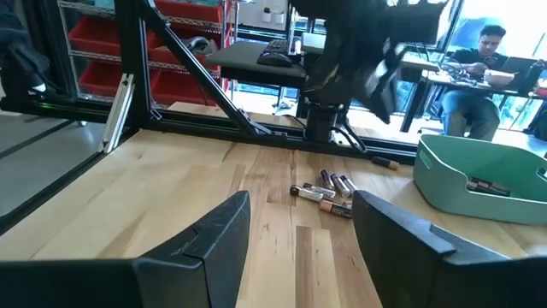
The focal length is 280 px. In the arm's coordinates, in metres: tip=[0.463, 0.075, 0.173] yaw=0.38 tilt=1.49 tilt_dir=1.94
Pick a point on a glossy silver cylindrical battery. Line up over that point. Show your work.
Glossy silver cylindrical battery: at (329, 193)
Where the gripper would land: below the picture
Error right in the picture ≈ 0.085 m
Error up in the picture ≈ 0.260 m
Picture right, in the arm's axes = (cos(yaw), sin(yaw)) = (cos(0.38), sin(0.38)) = (0.929, 0.371)
Picture up, in the arm's axes = (-sin(yaw), cos(yaw)) = (-0.371, 0.929)
Move = error right × picture right + error up × picture up = 0.085 × (0.929, 0.371) + 0.260 × (-0.371, 0.929) = (-0.017, 0.273) m
Target = tip + move = (0.463, 0.075) + (-0.017, 0.273) = (0.446, 0.348) m
Length of the move = √((-0.017)² + 0.273²) = 0.274 m
Already lined up (within 0.02 m)? 0.274 ≥ 0.02, so no
